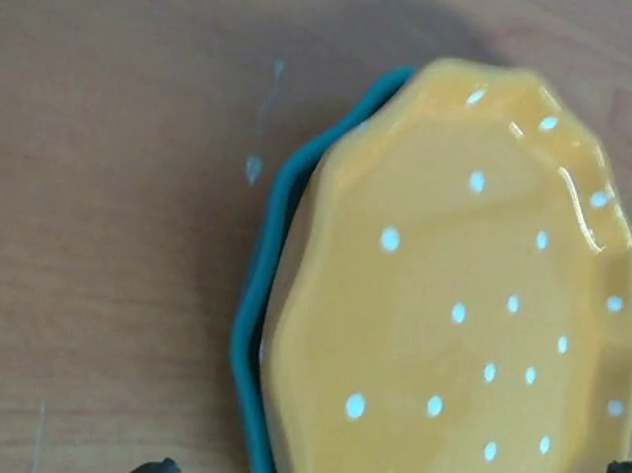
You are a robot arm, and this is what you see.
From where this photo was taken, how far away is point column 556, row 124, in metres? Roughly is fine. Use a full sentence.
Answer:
Point column 556, row 124 is at a depth of 0.23m.
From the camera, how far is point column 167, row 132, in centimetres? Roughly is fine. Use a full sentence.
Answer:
Measured from the camera, point column 167, row 132 is 18cm away.
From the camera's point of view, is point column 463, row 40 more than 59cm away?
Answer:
No
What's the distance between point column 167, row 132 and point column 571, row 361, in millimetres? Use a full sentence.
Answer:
The distance of point column 167, row 132 from point column 571, row 361 is about 183mm.
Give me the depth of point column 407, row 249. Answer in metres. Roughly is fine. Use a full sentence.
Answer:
Relative to the camera, point column 407, row 249 sits at a depth of 0.19m.
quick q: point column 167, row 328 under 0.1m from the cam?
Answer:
No
